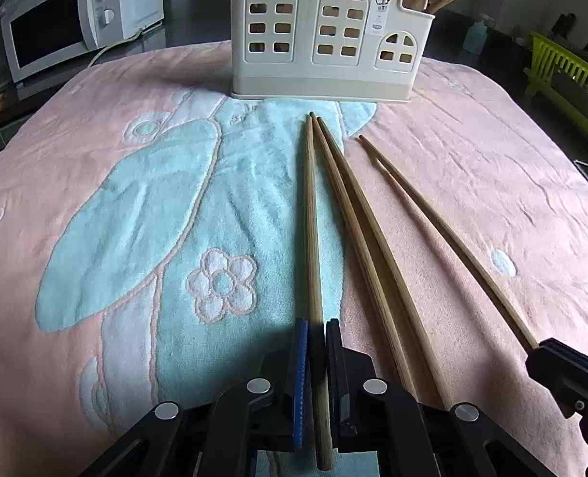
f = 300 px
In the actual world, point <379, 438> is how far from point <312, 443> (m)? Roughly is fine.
About 0.05 m, straight-line.
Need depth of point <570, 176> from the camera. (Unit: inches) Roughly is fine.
Approximately 10 in.
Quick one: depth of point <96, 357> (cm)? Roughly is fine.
It's about 11 cm away.
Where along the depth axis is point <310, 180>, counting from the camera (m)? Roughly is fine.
Maybe 0.19 m.
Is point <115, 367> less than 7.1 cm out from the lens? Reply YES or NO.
NO
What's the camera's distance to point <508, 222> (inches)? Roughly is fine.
Point <508, 222> sits about 7 in away.
